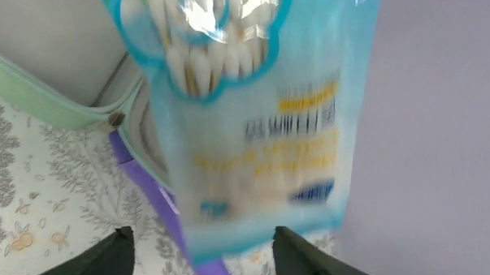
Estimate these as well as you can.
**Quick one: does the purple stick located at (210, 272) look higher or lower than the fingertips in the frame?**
lower

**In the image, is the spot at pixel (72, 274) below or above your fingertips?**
below

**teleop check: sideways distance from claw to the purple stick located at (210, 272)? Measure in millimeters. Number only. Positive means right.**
+7

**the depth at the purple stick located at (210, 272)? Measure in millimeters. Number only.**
348

